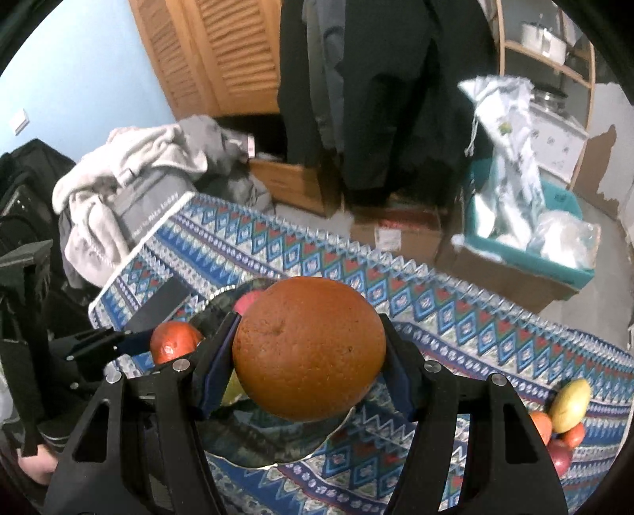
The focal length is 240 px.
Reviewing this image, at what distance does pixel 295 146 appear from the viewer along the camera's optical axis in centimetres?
59.4

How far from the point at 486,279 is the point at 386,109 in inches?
15.76

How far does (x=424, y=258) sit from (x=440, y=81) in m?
0.483

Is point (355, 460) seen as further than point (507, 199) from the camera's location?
No

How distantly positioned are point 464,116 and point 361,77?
20.9cm

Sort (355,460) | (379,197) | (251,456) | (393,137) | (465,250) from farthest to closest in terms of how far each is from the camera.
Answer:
(379,197) > (393,137) > (465,250) > (251,456) > (355,460)

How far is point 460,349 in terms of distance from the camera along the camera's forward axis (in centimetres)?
24.2

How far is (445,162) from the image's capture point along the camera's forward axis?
17.48 inches

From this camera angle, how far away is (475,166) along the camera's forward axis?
436 millimetres

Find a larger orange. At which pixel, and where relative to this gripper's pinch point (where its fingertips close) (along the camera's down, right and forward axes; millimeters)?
(309, 349), offset (-7, 0, -55)

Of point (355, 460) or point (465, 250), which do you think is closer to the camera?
point (355, 460)

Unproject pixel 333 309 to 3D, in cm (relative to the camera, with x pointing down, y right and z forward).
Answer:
(1.8, 0.9, 8.2)

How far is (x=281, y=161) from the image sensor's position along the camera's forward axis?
857mm

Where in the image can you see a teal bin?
(555, 246)

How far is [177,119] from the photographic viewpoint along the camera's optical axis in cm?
92.7

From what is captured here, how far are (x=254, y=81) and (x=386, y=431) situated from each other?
0.841 m

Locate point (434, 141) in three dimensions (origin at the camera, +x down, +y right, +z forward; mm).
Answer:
(-254, 281, 444)

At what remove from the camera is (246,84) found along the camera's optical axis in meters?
0.609

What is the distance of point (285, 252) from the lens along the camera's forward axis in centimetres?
39.0
